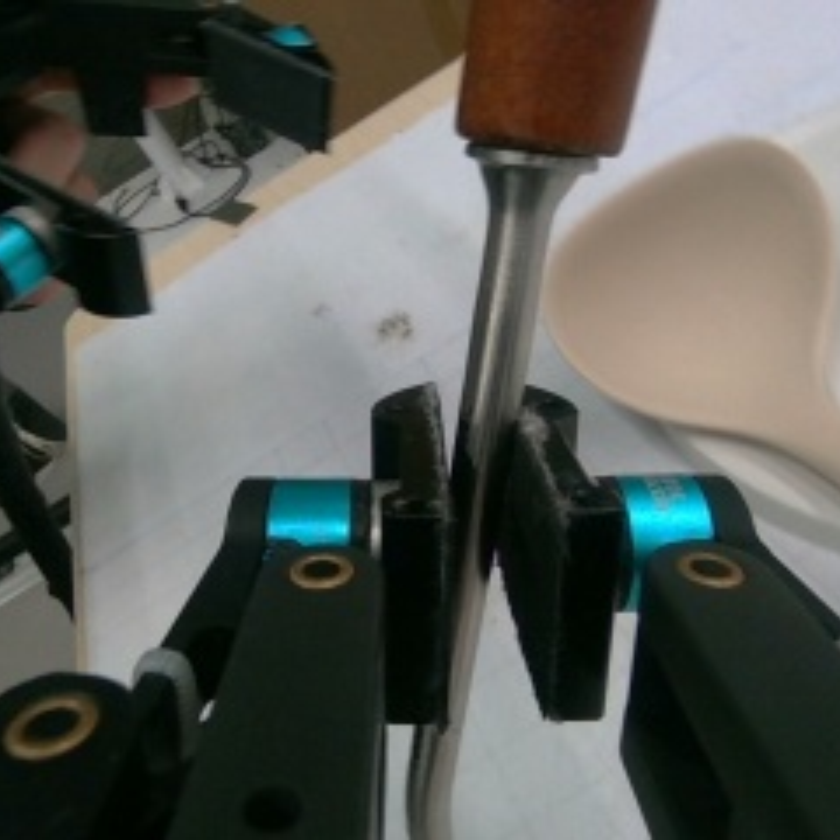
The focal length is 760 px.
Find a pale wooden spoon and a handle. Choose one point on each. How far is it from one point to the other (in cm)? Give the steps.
Pale wooden spoon: pixel (694, 267), depth ≈ 22.3 cm
Handle: pixel (554, 50), depth ≈ 7.6 cm
Offset in the image plane ≈ 7.4 cm
Depth offset = 22.3 - 7.6 = 14.7 cm
Total distance = sqrt(offset in the image plane^2 + depth offset^2) = sqrt(7.4^2 + 14.7^2) = 16.5 cm
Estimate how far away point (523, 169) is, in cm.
8.3
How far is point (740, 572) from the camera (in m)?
0.067
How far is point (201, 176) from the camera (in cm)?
213.1
